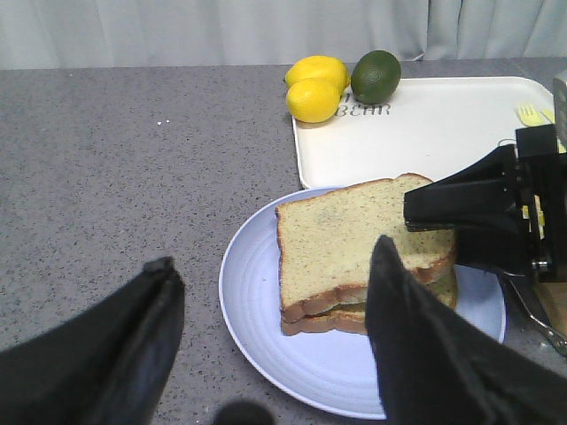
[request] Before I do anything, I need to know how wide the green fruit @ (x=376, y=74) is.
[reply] A grasp on the green fruit @ (x=376, y=74) requires a jaw opening of about 6.4 cm.
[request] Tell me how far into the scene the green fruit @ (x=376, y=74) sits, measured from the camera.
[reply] Relative to the camera, the green fruit @ (x=376, y=74) sits at a depth of 58.9 cm.
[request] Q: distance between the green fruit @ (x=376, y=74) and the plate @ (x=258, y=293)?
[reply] The Euclidean distance from the green fruit @ (x=376, y=74) to the plate @ (x=258, y=293) measures 36.2 cm.
